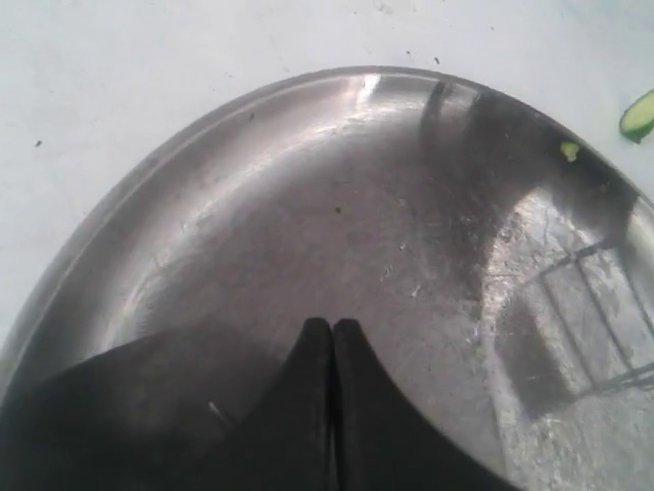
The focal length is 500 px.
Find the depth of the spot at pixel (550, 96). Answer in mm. About 224mm.
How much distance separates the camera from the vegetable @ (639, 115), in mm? About 235mm.
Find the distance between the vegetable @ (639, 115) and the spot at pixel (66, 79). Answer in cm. About 23.6cm.
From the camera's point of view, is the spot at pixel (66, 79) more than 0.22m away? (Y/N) N.
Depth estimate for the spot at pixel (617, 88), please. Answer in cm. About 25.5cm.
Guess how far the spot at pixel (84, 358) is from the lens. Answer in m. About 0.107m.
